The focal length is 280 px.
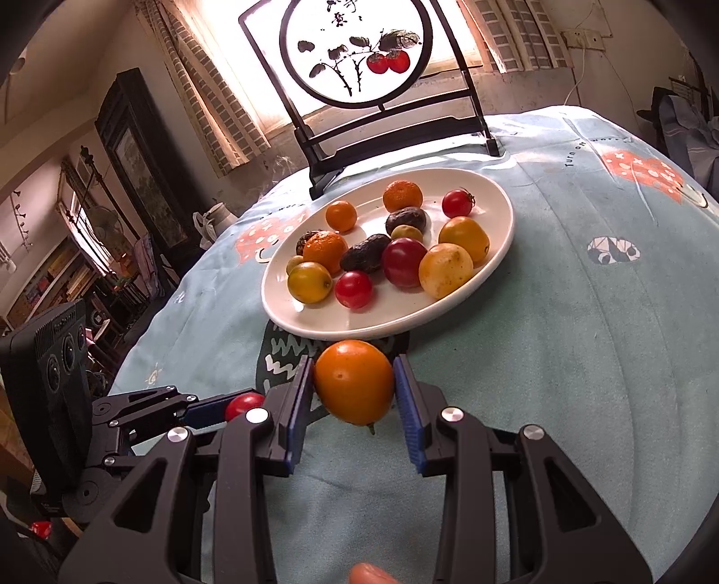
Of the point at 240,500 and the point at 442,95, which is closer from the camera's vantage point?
the point at 240,500

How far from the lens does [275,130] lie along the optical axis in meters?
1.094

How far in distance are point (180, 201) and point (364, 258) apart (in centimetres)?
158.2

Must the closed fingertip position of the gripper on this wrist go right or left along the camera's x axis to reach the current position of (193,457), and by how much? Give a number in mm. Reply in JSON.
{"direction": "left", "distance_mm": 48}

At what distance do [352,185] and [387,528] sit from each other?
466 millimetres

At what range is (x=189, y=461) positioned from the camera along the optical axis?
57mm

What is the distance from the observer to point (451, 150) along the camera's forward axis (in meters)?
0.420

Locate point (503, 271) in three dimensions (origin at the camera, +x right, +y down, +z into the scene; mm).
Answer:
(112, -17, 189)

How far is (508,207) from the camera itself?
19.5 cm

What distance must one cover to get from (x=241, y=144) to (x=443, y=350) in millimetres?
1301

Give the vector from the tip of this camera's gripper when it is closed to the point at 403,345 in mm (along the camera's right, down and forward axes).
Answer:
(32, 0, 60)

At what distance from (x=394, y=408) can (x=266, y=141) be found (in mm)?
1280

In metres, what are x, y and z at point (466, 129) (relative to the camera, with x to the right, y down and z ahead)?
(0.199, -0.296, 0.407)

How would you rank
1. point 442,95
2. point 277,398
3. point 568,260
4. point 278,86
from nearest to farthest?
point 277,398 < point 568,260 < point 442,95 < point 278,86

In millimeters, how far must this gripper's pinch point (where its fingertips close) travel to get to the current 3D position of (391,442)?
54

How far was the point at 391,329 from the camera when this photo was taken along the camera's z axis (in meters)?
0.163

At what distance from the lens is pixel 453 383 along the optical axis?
0.150 metres

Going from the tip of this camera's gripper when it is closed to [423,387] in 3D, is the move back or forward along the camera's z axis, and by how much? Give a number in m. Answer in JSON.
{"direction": "back", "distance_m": 0.034}

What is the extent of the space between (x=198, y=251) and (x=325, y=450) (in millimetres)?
1682

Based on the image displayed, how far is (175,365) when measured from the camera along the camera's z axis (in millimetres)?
301

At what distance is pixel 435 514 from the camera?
0.329ft

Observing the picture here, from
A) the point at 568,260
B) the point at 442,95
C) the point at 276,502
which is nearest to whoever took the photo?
the point at 276,502

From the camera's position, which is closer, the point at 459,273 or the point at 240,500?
the point at 240,500

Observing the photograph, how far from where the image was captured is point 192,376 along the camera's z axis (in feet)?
0.876

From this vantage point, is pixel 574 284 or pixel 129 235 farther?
pixel 129 235

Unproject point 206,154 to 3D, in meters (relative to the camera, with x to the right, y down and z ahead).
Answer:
(-0.722, -0.673, 1.075)
